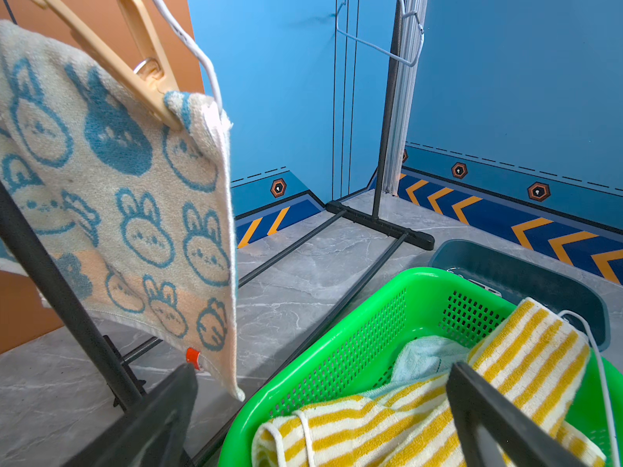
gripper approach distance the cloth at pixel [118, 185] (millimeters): 122
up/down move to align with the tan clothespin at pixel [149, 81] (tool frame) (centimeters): up 9
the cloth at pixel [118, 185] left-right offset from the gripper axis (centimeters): left 15
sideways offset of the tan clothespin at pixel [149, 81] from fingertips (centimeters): left 9
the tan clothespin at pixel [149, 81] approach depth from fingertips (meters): 0.09
